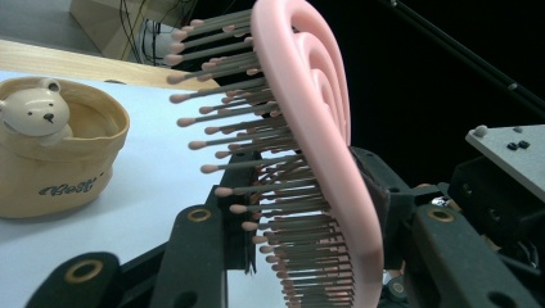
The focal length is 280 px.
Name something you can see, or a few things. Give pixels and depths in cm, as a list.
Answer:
- bear cup [58, 154]: 17.2 cm

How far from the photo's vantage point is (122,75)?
0.431 meters

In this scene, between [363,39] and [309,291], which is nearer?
[309,291]

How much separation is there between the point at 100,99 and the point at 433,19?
1085 millimetres

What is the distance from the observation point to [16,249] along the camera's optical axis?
180 millimetres

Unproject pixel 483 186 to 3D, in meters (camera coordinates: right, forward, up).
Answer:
(0.116, 0.152, -0.018)

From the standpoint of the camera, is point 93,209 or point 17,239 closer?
point 17,239

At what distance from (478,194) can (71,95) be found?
286 millimetres

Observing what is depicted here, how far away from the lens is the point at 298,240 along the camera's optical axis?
83 millimetres

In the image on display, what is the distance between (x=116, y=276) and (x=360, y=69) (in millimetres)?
1200

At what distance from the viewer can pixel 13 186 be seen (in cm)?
17.3

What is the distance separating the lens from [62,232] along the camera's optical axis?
7.97 inches

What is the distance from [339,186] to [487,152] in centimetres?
13.2

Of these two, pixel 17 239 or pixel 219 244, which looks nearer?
pixel 219 244

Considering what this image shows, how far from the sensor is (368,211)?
0.208ft

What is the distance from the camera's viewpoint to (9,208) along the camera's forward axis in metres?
0.181

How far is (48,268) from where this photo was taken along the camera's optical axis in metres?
0.182

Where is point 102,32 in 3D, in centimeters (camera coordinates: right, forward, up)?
(-94.7, 153.5, 67.5)
